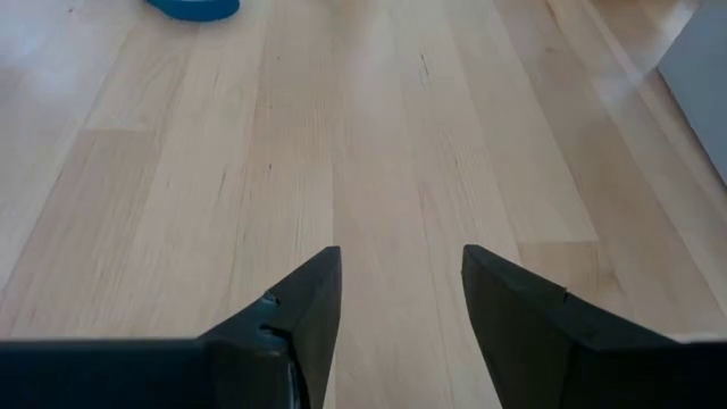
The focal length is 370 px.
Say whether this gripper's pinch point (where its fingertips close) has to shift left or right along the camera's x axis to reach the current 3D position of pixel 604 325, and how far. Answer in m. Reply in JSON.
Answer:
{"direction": "right", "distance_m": 0.030}

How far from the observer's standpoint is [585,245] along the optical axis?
0.631ft

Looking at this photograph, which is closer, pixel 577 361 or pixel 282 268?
pixel 577 361

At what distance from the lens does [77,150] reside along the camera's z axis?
0.198m

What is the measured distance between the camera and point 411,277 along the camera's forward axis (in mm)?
175

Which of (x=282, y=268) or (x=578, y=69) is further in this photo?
(x=578, y=69)

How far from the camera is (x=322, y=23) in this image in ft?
0.918

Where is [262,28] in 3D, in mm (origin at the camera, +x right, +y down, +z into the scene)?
(-74, -130, 270)

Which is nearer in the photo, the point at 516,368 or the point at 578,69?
the point at 516,368

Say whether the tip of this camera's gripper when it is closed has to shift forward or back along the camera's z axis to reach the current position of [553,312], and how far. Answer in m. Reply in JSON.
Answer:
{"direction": "back", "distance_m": 0.043}

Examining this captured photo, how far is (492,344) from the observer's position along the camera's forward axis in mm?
86

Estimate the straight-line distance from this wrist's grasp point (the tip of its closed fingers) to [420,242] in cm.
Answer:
7.8

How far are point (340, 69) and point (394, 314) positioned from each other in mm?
169

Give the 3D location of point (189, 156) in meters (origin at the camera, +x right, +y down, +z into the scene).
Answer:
(-0.095, -0.027, 0.202)

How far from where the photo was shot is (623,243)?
0.640 feet

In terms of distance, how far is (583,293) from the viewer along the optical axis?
177mm

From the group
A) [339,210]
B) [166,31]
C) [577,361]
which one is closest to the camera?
[577,361]

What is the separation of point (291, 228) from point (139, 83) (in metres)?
0.144

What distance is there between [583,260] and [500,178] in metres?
0.060

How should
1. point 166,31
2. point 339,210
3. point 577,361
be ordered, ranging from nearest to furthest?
point 577,361
point 339,210
point 166,31

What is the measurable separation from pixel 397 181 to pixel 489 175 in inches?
2.13

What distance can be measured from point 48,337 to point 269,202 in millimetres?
105

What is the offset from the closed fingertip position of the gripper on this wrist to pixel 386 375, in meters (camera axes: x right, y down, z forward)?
(-0.001, 0.051, 0.041)

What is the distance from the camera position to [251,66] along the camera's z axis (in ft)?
0.810

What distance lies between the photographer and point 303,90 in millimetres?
238

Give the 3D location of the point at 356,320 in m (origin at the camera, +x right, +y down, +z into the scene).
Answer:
(-0.003, 0.050, 0.161)

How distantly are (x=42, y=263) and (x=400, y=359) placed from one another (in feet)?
0.536
